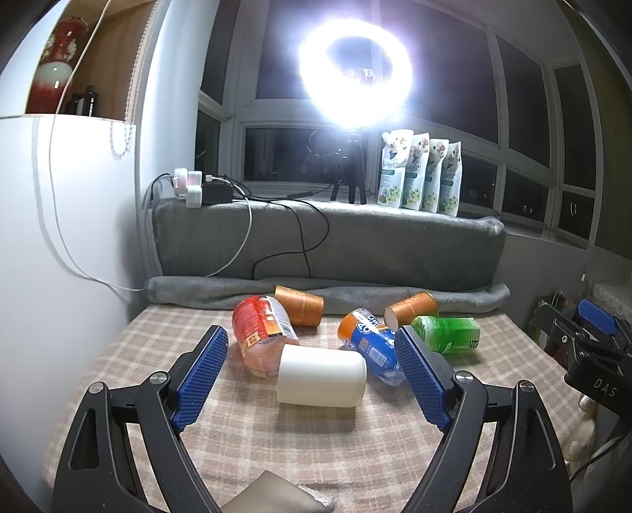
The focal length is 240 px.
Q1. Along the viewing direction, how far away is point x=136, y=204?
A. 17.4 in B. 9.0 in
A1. A

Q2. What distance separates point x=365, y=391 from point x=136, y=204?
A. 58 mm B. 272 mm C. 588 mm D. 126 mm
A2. C

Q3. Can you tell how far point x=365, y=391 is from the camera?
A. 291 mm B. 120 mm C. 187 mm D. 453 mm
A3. A

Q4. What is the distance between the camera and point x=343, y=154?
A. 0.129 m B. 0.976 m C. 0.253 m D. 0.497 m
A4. D

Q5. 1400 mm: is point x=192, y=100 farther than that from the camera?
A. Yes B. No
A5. B

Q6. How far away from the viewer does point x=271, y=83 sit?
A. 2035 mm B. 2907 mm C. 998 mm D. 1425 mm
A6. C

